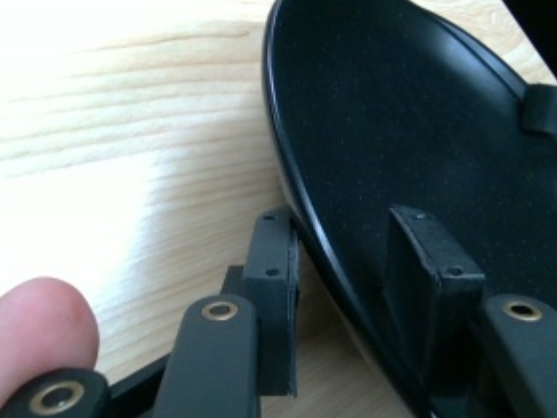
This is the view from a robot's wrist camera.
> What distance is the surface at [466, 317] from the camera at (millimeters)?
About 74 mm
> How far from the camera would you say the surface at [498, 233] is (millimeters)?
About 193 mm
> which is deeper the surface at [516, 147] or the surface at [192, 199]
The surface at [516, 147]
